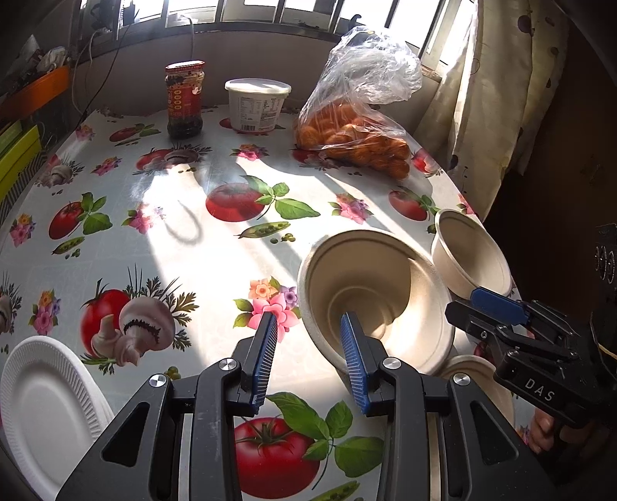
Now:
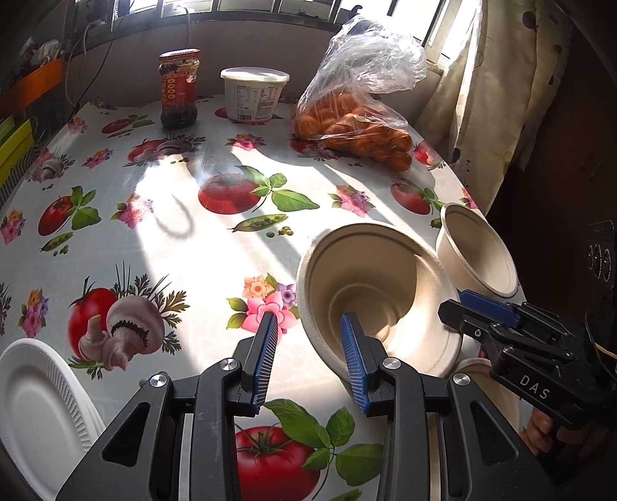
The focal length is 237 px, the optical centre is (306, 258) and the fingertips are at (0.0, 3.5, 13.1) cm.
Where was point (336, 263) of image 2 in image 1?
[335, 267]
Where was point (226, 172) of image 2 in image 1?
[232, 181]
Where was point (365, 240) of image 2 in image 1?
[362, 246]
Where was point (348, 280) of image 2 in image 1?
[346, 283]
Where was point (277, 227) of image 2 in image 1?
[280, 234]
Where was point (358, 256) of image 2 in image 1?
[355, 260]
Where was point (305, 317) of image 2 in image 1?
[306, 316]
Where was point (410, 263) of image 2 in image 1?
[404, 266]
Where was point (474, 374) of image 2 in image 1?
[471, 372]
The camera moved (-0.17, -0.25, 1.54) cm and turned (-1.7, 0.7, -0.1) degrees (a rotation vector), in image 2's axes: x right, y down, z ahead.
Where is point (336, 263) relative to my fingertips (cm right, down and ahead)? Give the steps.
In image 1: (335, 267)
Lens distortion: small
Without the rotation = (335, 267) rotated by (1.7, -0.7, 0.1) degrees = (332, 260)
Shift in x = 332 - 336 = -4 px, too small to triangulate
Estimated depth ≈ 17.6 cm
Right of the camera = (x - centre x) × depth / focal length = (336 - 306) × 17.6 / 237 = 2.2 cm
Down from the camera = (y - centre y) × depth / focal length = (263 - 258) × 17.6 / 237 = 0.4 cm
Offset = (right, down, depth) - fingertips = (2.2, 0.4, 17.6) - (0.0, 3.5, 13.1) = (2.2, -3.1, 4.5) cm
Would the fingertips close on that exact spot? no
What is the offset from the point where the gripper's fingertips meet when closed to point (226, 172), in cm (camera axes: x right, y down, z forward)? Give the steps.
In image 1: (232, 181)
Lens distortion: small
Without the rotation = (232, 181) rotated by (1.7, -0.7, 0.1) degrees = (228, 173)
Shift in x = 228 - 226 = 2 px, too small to triangulate
Estimated depth ≈ 25.8 cm
Right of the camera ≈ -9.5 cm
Down from the camera ≈ -10.3 cm
Offset = (right, down, depth) - fingertips = (-9.5, -10.3, 25.8) - (0.0, 3.5, 13.1) = (-9.5, -13.8, 12.7) cm
Would the fingertips close on that exact spot? no
